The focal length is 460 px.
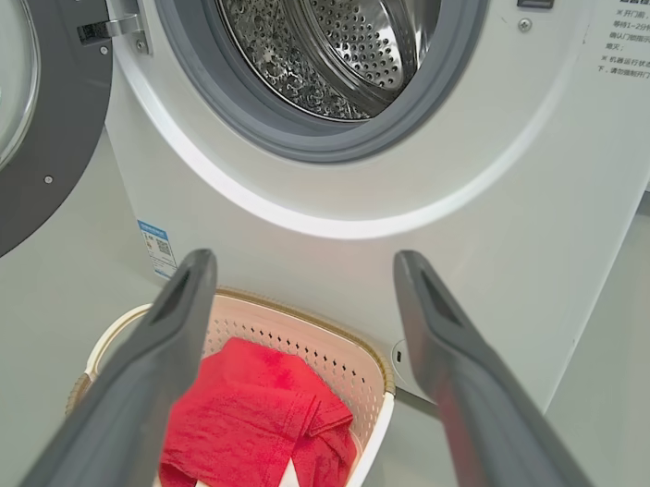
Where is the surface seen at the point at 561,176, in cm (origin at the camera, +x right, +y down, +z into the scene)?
(15.8, -4.5, 31.9)

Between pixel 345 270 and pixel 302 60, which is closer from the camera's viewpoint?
pixel 345 270

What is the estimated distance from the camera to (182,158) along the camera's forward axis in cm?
50.5

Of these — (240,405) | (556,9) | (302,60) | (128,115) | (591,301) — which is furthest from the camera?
(302,60)

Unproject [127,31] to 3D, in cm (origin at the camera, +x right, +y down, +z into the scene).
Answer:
(-20.0, -21.5, 43.6)

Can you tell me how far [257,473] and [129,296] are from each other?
15.46 inches

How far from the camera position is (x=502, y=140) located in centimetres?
33.9

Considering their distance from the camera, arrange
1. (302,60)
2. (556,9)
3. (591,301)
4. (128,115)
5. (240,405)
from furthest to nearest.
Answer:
(302,60), (128,115), (240,405), (591,301), (556,9)

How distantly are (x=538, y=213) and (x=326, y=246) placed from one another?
19.8 cm

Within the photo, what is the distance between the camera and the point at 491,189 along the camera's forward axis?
348 mm

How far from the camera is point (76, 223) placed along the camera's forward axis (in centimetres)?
84.2

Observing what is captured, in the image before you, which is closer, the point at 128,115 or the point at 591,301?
the point at 591,301

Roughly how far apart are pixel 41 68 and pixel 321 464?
442 millimetres

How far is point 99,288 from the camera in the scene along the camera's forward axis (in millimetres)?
707

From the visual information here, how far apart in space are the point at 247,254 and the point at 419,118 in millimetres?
271

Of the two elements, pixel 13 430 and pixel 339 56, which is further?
pixel 339 56

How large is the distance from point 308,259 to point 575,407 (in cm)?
36.4

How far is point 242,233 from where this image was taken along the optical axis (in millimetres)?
524

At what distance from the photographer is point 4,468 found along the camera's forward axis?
0.48 meters

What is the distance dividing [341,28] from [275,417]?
58.2cm

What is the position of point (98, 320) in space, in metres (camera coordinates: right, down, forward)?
(-0.335, 0.114, 0.657)

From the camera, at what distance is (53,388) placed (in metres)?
0.57

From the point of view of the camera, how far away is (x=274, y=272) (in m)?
0.54
